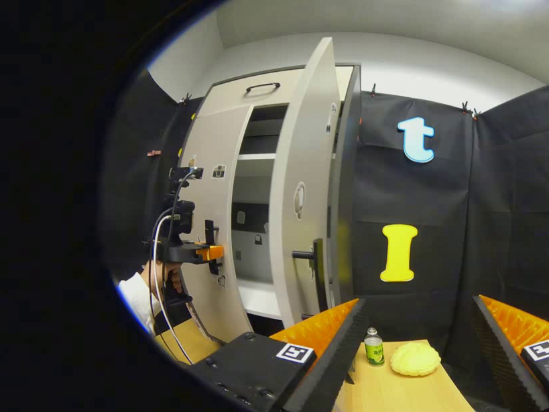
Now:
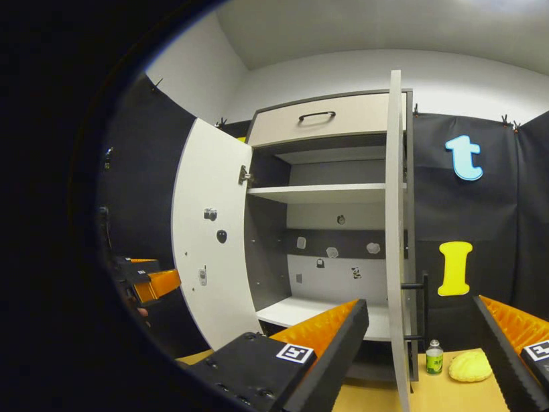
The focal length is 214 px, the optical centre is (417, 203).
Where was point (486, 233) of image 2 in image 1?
[433, 218]
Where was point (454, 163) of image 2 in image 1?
[404, 144]
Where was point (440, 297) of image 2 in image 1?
[382, 282]
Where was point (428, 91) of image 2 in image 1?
[392, 74]
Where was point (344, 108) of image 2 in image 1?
[289, 80]
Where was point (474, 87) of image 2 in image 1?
[441, 74]
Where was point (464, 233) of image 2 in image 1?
[409, 217]
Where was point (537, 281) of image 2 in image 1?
[485, 271]
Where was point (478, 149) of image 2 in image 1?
[431, 132]
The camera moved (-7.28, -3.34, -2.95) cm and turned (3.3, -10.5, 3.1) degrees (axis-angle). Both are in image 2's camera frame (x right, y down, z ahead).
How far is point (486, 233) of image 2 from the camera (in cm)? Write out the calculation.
Match in image 1: (433, 218)
Lens distortion: too large to triangulate
Depth ≈ 95.3 cm
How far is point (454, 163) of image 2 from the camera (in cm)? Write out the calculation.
Match in image 1: (404, 144)
Lens distortion: too large to triangulate
Depth ≈ 98.9 cm
